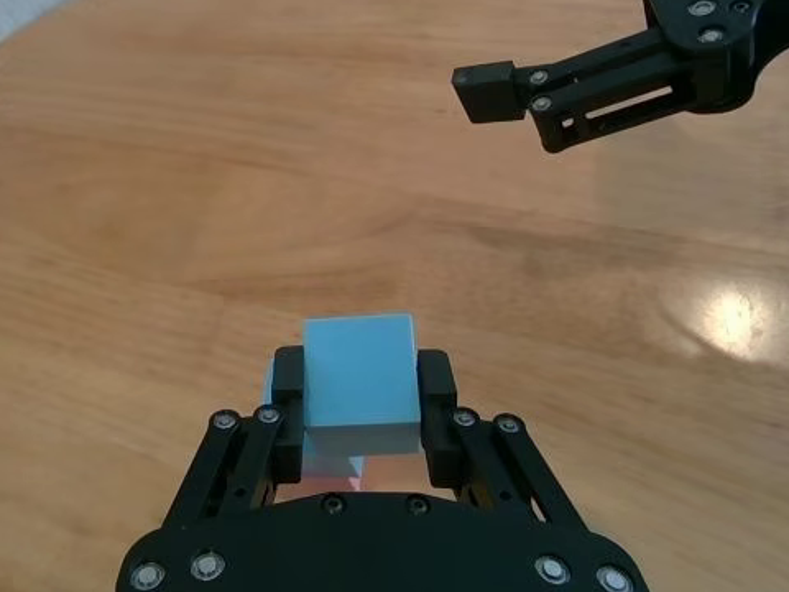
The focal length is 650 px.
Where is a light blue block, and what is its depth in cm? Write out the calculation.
Position in the image: (359, 357)
Opposite edges: (357, 316), (364, 454)
Size in pixels = sqrt((364 - 357)^2 + (454 - 316)^2) = 138 px
Real size: about 3.6 cm
Distance from the camera = focal length * real size / size in pixels = 650 * 3.6 / 138 = 17.0 cm
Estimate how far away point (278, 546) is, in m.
0.103
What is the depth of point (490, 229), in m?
0.297
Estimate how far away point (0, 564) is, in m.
0.249
